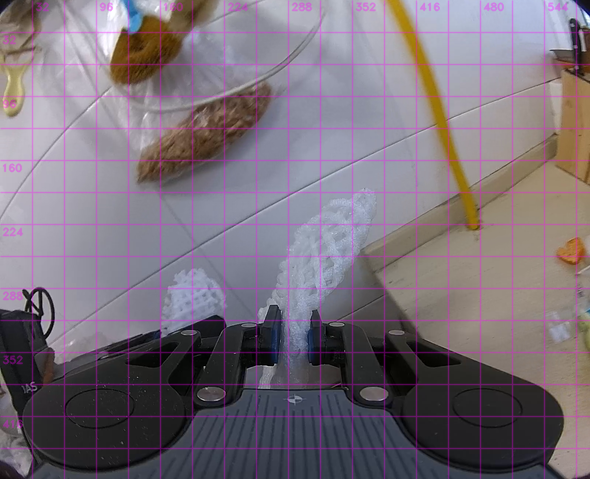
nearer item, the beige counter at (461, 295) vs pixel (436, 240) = the beige counter at (461, 295)
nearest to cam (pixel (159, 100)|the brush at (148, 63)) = the brush at (148, 63)
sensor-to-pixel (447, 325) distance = 29.4 cm
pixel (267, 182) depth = 34.1 cm
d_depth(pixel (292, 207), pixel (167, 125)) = 10.9 cm
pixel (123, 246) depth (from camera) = 33.8 cm
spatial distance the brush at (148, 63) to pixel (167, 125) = 7.8 cm
